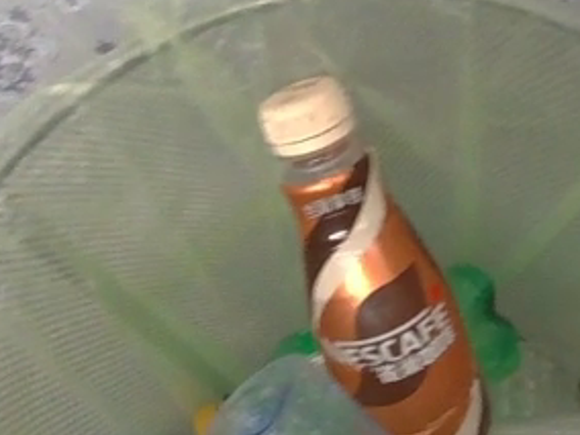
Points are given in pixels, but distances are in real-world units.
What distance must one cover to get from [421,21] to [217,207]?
11.4 centimetres

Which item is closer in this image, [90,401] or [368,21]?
[368,21]

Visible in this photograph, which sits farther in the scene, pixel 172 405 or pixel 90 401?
pixel 172 405

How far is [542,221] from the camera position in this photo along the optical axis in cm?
31.4

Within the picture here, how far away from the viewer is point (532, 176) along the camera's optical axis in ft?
0.977

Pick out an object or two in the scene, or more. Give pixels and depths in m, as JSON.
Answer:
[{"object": "bin", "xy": [64, 276], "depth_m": 0.299}, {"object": "brown bottle", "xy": [380, 317], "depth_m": 0.294}]

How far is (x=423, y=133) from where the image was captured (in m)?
0.300

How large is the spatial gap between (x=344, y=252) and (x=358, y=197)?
2.1 cm

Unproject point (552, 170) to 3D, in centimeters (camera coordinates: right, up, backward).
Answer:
(9.6, 1.7, -28.5)

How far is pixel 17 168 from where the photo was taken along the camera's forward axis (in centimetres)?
27.0

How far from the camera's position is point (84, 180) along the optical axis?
0.287 meters

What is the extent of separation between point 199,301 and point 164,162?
0.287ft

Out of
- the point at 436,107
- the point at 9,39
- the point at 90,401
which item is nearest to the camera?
the point at 436,107

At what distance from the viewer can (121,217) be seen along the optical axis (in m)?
0.305

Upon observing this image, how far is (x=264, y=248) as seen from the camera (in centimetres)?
35.4

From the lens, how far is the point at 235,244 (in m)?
0.345

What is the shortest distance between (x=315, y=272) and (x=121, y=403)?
0.106 metres

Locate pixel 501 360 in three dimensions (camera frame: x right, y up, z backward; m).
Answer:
(0.098, -0.066, -0.370)
